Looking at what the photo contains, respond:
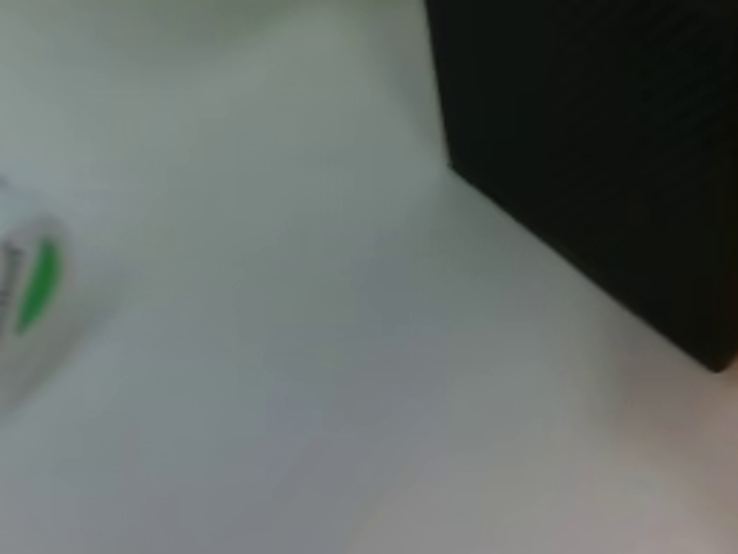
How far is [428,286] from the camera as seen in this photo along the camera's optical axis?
33.6 cm

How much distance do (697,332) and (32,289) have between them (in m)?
0.121

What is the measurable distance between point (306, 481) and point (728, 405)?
0.253 ft

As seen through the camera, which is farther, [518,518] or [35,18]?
[35,18]

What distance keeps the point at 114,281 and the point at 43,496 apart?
0.048 m

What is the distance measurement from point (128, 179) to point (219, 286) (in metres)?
0.036

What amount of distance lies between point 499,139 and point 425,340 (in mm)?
42

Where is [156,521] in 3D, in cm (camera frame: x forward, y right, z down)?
(31.6, -3.9, 4.5)

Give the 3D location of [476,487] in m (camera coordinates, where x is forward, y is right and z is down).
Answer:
(0.312, 0.019, 0.038)

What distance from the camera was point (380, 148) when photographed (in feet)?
1.166

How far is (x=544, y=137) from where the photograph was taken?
0.301 meters

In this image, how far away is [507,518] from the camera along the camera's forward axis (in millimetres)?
308

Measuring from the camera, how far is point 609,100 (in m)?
0.274

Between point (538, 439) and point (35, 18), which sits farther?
point (35, 18)

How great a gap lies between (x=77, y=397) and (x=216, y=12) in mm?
99

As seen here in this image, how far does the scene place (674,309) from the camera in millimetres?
310

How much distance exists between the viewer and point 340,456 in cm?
31.8

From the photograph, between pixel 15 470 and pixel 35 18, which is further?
pixel 35 18

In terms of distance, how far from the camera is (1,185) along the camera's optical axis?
31.5 centimetres

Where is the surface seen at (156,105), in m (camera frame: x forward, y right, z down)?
(0.370, -0.046, -0.037)

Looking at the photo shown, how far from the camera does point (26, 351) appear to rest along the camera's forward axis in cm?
34.0
